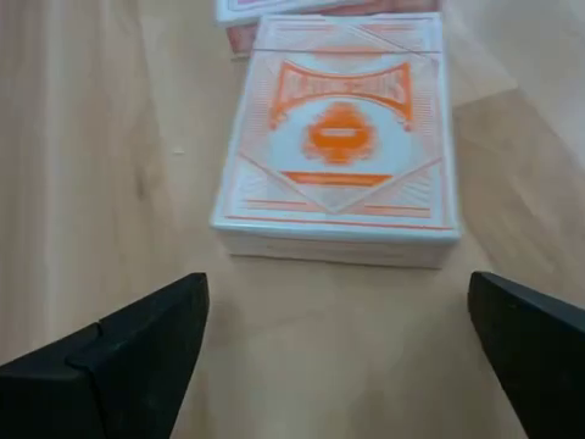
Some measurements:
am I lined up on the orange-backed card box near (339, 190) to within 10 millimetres no
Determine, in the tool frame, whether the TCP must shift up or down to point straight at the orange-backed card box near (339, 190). Go up.
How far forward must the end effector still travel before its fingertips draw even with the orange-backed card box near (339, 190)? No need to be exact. 0.01 metres or so.
